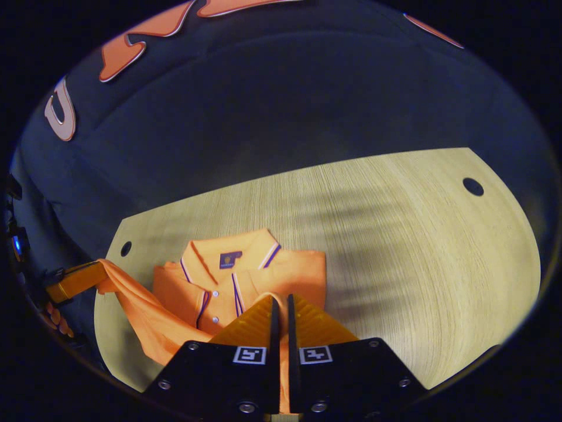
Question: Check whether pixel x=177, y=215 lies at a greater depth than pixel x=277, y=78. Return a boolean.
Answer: true

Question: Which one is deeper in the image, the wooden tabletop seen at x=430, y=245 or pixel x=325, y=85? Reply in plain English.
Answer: It's pixel x=325, y=85.

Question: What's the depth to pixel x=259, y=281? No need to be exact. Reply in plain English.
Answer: It's about 9 in away.

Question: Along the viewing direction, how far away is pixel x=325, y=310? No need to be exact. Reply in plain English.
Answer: About 7 in.

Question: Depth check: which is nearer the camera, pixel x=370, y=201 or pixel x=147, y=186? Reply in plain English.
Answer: It's pixel x=370, y=201.

